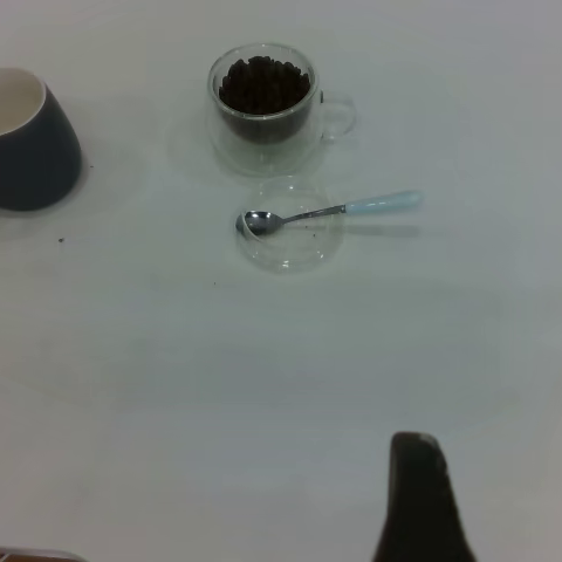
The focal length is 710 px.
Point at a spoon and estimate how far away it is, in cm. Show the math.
Location: (264, 223)
Endpoints: (235, 226), (418, 203)
Span in the image = sqrt((418 - 235)**2 + (226 - 203)**2) = 184 px
Physical span ~ 15.0 cm
Distance from the camera = focal length * physical span / span in the image = 710 * 15.0 / 184 = 57.9 cm
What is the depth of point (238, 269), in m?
0.56
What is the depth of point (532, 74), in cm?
65.9
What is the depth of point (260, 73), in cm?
57.2
